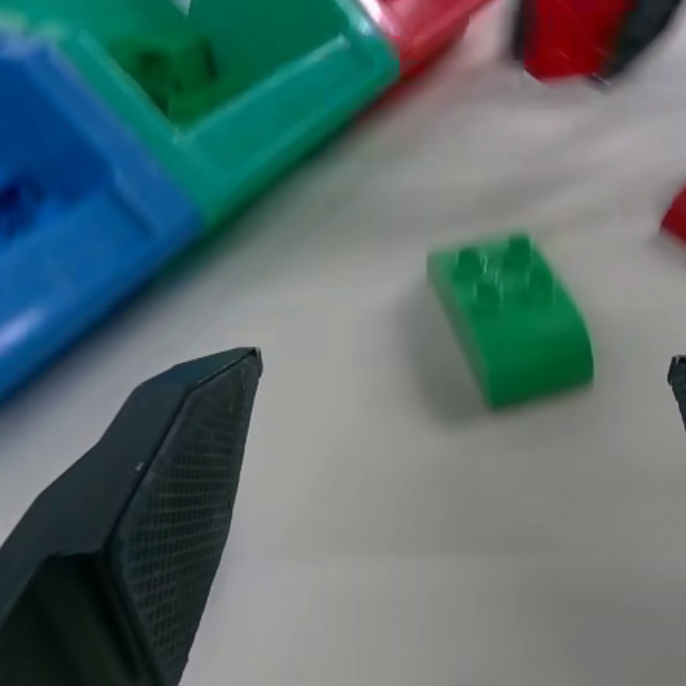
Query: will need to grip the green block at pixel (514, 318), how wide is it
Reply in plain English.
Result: To fit around the green block at pixel (514, 318), the fingers should spread 3.2 centimetres.
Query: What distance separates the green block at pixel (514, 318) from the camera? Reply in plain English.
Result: Seen from the camera, the green block at pixel (514, 318) lies at a depth of 16.3 centimetres.
